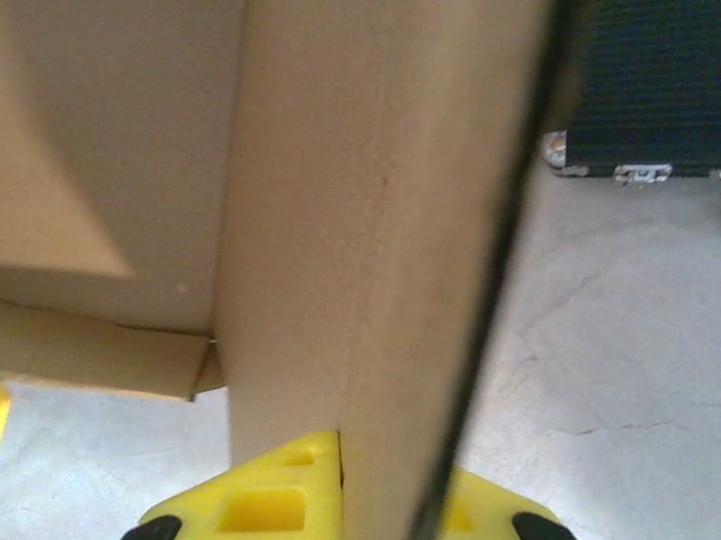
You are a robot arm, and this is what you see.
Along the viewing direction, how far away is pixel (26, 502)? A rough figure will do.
Roughly 0.55 m.
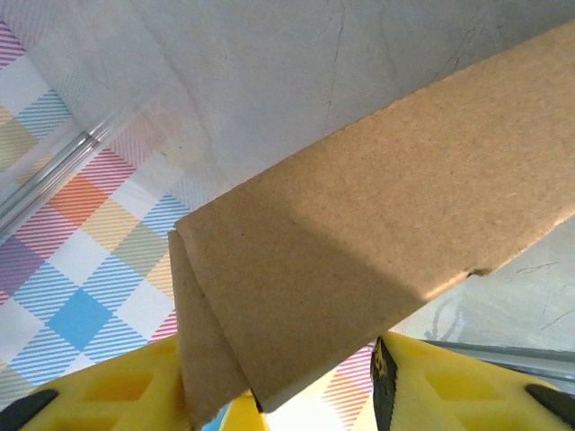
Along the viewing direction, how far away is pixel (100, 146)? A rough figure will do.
Roughly 0.79 m.
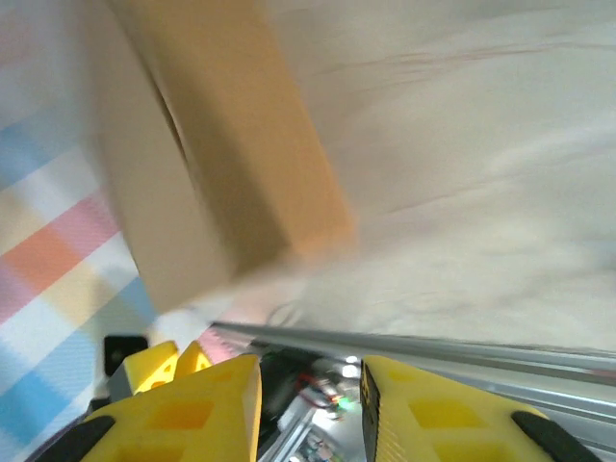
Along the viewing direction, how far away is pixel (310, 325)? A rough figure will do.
Roughly 0.36 m.
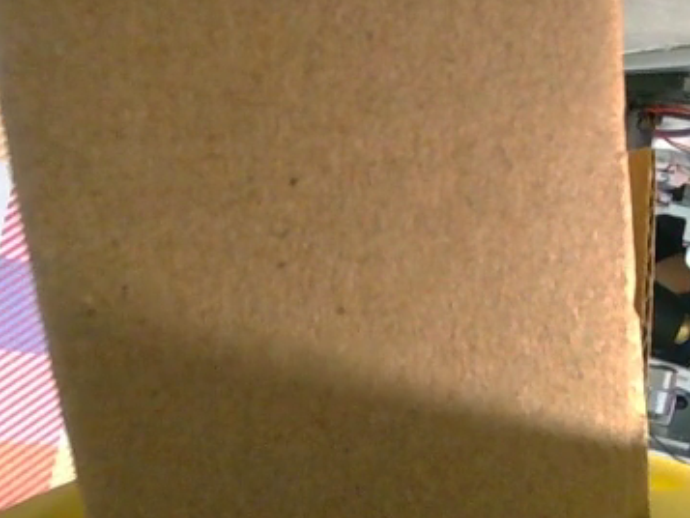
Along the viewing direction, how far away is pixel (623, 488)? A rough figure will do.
Roughly 0.06 m.
